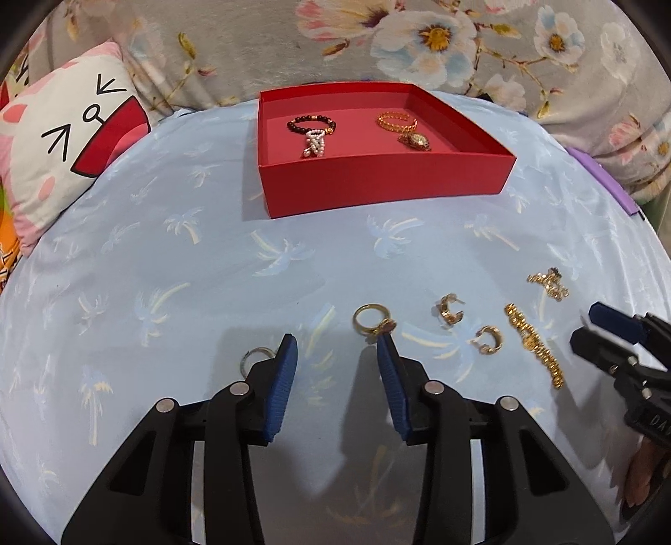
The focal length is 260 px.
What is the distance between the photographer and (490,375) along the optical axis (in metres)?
0.118

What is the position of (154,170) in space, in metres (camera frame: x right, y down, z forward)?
(-0.254, -0.143, 0.274)

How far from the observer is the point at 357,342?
13.4cm

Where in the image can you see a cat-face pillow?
(71, 143)

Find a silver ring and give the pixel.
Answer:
[254,357]

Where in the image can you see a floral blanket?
(420, 42)

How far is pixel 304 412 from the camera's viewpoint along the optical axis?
0.110 meters

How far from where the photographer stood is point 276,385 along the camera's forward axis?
3.14 inches

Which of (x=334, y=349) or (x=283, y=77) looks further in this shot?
(x=283, y=77)

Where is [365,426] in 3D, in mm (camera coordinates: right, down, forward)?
(14, 73, 106)

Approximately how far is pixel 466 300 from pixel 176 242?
0.723ft

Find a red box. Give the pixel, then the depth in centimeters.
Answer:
(378, 185), 19.3 centimeters

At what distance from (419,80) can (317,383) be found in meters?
0.572

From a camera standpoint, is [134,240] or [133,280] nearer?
[133,280]

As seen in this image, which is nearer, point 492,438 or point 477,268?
point 492,438

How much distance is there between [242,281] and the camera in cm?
15.9

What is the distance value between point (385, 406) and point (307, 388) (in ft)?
0.128

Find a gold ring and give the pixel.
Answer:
(371, 322)

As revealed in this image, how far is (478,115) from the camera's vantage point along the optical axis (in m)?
0.346

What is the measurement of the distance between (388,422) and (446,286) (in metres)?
0.093

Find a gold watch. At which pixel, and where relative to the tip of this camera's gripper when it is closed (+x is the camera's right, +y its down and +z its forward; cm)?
(405, 128), offset (9.2, -22.5, 16.4)

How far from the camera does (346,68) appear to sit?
394mm

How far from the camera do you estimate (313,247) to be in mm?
177
